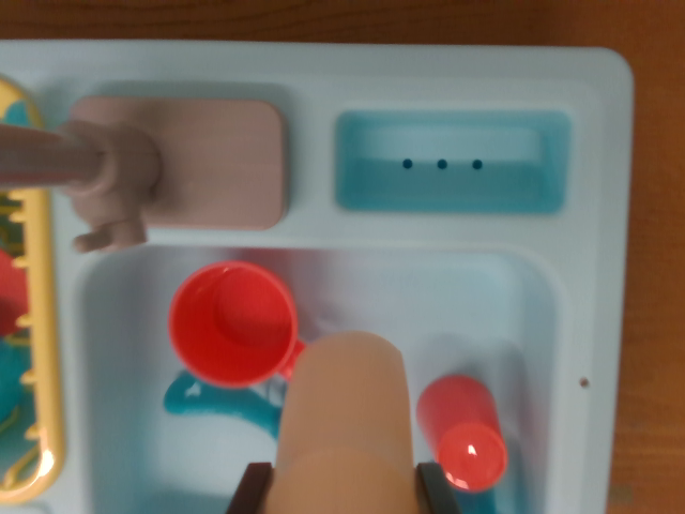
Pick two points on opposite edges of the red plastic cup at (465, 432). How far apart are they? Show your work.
Real span ≈ 3.2 cm
Edge pixels: (429, 442), (498, 425)
Span in the image = √((498 − 429)² + (442 − 425)²) = 71 px
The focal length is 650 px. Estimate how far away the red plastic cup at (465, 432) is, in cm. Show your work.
Distance = focal length × real span ÷ span in the image = 650 × 3.2 ÷ 71 = 29.3 cm
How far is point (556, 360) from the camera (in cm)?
27.5
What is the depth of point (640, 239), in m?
0.358
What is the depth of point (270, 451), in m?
0.347
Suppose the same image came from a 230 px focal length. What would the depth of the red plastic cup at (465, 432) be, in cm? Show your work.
Distance = focal length × real span ÷ span in the image = 230 × 3.2 ÷ 71 = 10.4 cm
